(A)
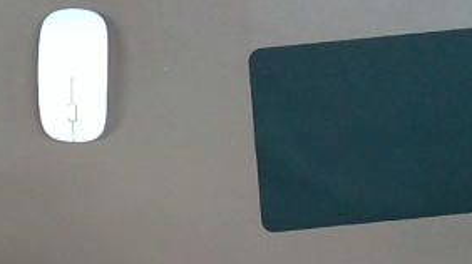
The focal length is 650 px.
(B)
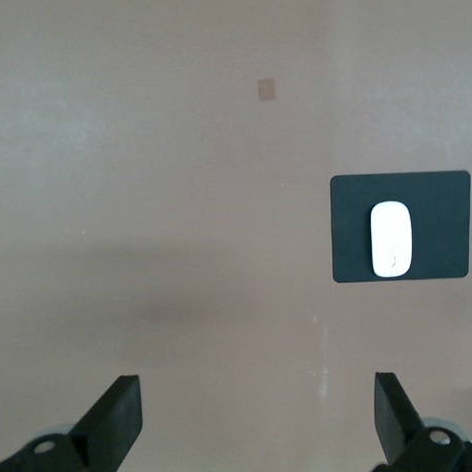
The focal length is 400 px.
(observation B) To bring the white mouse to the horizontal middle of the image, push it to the left.
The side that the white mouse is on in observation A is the left.
